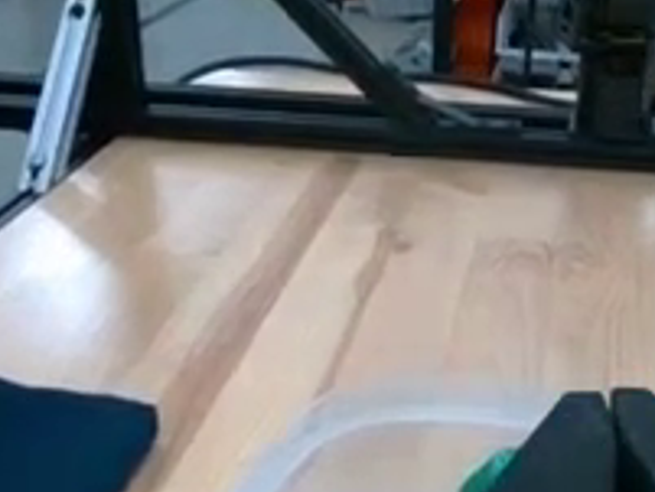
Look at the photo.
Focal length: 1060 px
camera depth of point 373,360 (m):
0.493
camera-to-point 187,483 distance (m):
0.416
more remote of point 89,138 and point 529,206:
point 89,138
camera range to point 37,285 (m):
0.573
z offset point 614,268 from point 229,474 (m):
0.146
